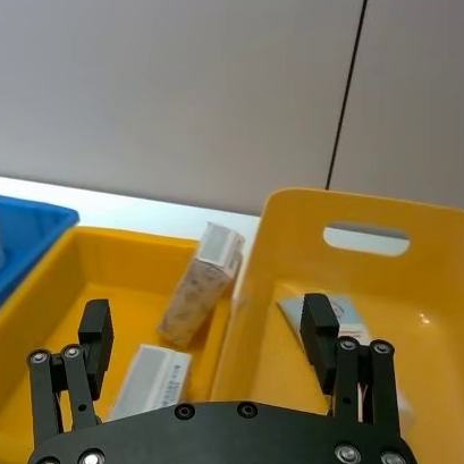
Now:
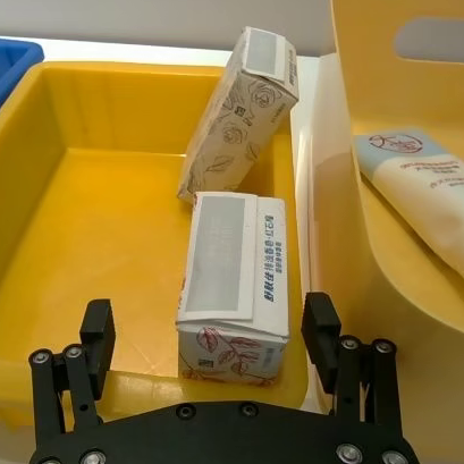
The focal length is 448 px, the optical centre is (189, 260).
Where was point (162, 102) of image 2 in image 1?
[155, 260]
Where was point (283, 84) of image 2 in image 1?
[222, 269]
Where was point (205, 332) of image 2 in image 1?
hidden
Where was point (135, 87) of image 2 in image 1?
[137, 249]
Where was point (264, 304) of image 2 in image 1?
hidden
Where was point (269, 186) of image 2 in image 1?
[210, 335]
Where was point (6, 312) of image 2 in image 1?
[19, 403]
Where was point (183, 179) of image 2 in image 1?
[161, 319]
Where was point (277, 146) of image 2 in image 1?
[217, 308]
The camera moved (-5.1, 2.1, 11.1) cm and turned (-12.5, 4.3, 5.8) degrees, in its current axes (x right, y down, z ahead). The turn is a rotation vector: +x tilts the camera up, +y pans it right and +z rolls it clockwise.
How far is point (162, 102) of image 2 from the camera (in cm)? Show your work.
Same point in image 1: (155, 260)
Lens distortion: small
With the camera's turn undone = (155, 260) rotated by (12.5, -4.3, -5.8) degrees = (115, 166)
Shift in y = 166 - 102 = 64 px
Pixels from centre = 166 - 260 = -94 px
Depth = (focal length · move down - pixels from centre · move ahead) / shift = (448 · 2.1 - (-94) · 11.1) / 64 = (940.8 - (-1043.4)) / 64 = 1984.2 / 64 = 31.0 cm
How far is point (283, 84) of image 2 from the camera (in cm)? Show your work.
Same point in image 1: (222, 269)
Lens distortion: small
With the camera's turn undone = (222, 269) rotated by (12.5, -4.3, -5.8) degrees = (184, 169)
Shift in x = 184 - 283 = -99 px
Pixels from centre = 184 - 189 = -5 px
Depth = (focal length · move right - pixels from centre · move ahead) / shift = (448 · (-5.1) - (-5) · 11.1) / (-99) = (-2284.8 - (-55.5)) / (-99) = -2229.3 / (-99) = 22.5 cm
